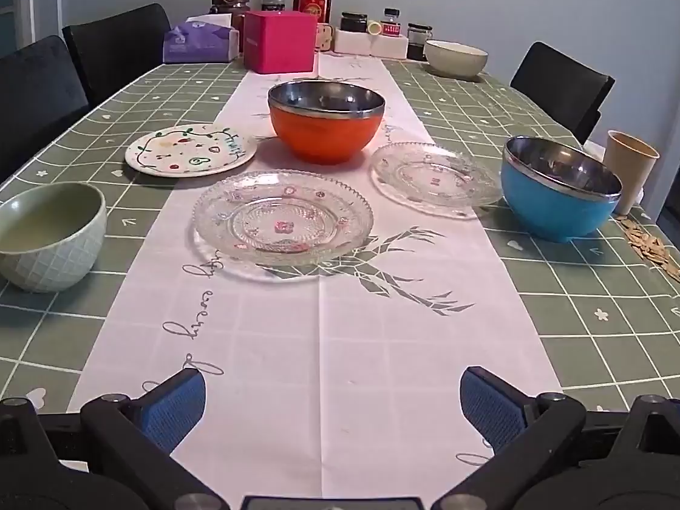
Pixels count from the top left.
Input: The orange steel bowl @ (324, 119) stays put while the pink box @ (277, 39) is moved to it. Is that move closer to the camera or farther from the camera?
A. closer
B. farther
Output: A.
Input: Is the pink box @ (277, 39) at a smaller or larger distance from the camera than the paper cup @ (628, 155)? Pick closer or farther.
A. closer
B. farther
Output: B.
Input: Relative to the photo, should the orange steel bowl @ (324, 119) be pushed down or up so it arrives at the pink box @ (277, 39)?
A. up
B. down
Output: A.
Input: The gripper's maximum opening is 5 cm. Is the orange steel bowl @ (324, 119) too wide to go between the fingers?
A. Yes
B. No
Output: A.
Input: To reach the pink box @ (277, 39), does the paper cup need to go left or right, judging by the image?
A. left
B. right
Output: A.
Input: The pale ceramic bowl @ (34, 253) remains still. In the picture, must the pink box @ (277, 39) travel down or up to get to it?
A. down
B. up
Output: A.
